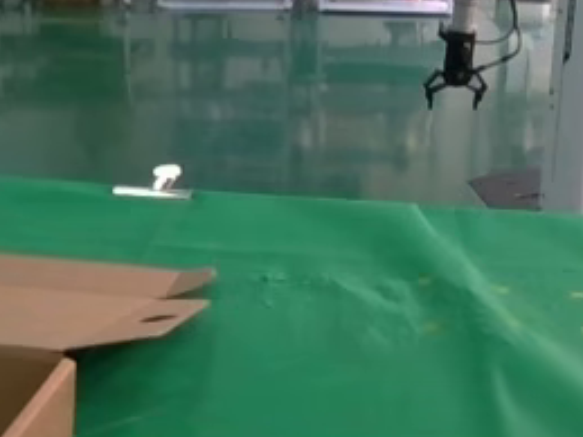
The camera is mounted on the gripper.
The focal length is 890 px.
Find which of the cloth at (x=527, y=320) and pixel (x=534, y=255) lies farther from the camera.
Pixel (x=534, y=255).
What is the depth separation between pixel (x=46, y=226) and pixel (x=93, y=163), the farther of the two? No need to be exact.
92 inches.
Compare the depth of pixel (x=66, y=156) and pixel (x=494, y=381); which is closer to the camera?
Pixel (x=494, y=381).
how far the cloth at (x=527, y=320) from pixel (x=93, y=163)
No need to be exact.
104 inches.
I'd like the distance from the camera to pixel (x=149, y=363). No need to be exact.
23 inches.
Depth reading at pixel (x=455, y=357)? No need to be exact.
23 inches.
